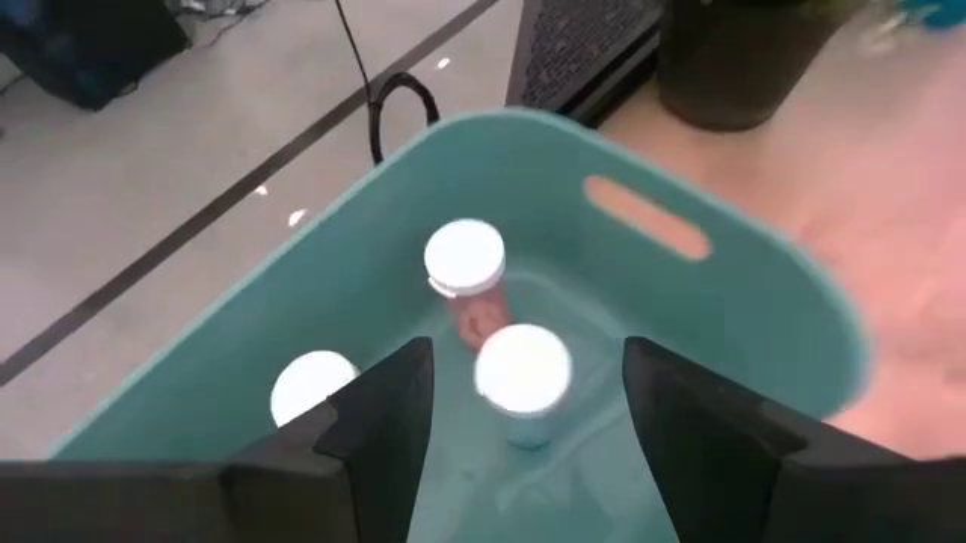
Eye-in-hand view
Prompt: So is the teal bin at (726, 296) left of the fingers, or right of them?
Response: right

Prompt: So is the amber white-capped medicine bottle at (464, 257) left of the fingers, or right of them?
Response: left

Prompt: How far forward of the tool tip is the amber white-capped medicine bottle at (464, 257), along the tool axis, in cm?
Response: 5.5 centimetres

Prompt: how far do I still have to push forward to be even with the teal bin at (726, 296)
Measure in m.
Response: 0.047 metres

